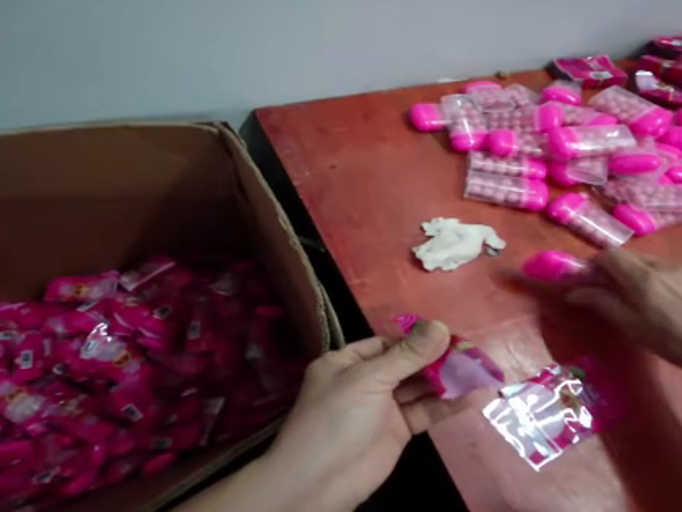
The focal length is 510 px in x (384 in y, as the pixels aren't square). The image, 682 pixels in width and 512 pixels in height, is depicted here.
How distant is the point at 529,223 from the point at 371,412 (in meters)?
0.248

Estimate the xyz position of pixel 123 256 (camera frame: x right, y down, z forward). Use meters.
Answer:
(-0.285, -0.004, 0.693)

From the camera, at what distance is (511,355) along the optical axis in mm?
349

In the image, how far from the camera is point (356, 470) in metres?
0.254

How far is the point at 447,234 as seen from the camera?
0.391 m

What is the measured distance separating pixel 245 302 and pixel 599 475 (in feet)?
1.491

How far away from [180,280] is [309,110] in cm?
35.3

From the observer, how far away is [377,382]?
0.880 feet

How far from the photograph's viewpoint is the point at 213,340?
62.9 centimetres

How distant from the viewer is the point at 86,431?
642mm

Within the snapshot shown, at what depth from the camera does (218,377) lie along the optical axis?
680 millimetres

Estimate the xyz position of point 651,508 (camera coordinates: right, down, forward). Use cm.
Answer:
(18.1, 19.3, 30.7)

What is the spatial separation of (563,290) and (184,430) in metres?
0.505

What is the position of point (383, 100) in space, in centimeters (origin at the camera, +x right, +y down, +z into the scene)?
(4.3, -20.8, 48.3)

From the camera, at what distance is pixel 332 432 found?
0.814 ft

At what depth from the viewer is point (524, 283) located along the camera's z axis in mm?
383
